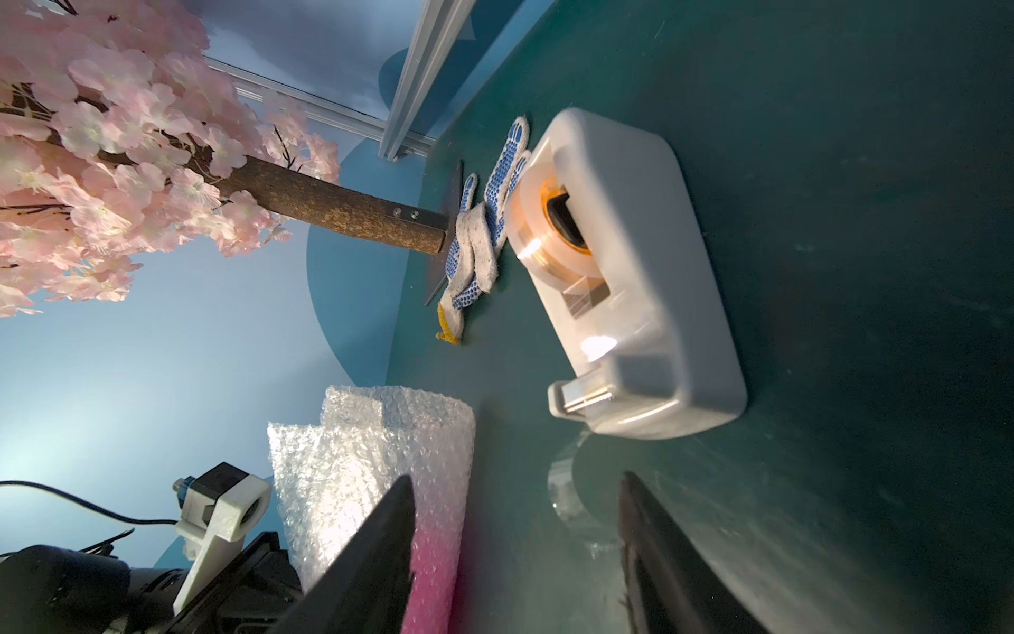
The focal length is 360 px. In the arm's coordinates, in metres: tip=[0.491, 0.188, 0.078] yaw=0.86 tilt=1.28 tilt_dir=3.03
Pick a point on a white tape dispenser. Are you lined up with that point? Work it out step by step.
White tape dispenser: at (603, 234)
Spot straight below the gripper: (680, 503)
Gap right in the image: about 0.023 m (measured parallel to the ground, though from here the point appears left of the landing spot)
Gap up in the image: about 0.076 m
Image right, in the arm's axes = (cos(yaw), sin(yaw)) = (cos(0.86), sin(0.86)) = (0.652, 0.758)
Image up, in the arm's axes = (-sin(yaw), cos(yaw)) = (-0.758, 0.652)
Move = gap right * image right + gap up * image up = 0.023 * (0.652, 0.758) + 0.076 * (-0.758, 0.652) = (-0.043, 0.067) m
Target = tip + move = (0.491, 0.188) + (-0.043, 0.067) = (0.448, 0.255) m
Length of the move = sqrt((-0.043)^2 + 0.067^2) = 0.080 m
Lined up (within 0.02 m)? 0.080 >= 0.02, so no
